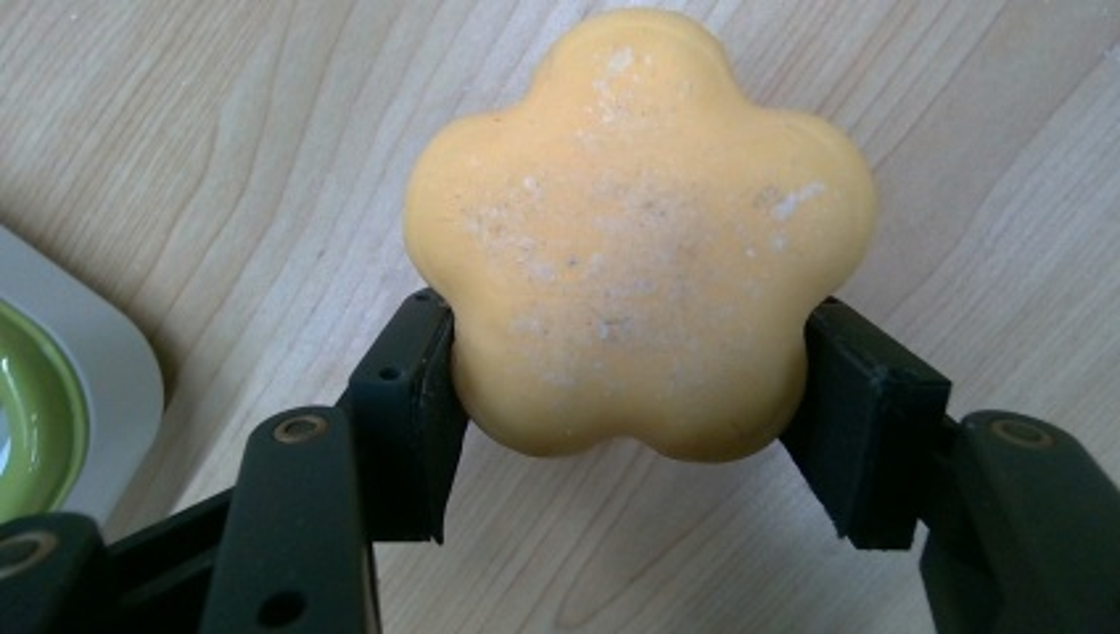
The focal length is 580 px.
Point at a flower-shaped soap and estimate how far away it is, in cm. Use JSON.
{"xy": [640, 212], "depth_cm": 7.1}
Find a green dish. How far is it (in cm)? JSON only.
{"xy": [40, 387], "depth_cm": 10.2}
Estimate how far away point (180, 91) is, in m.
0.126
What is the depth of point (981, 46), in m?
0.107
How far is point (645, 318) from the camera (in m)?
0.074
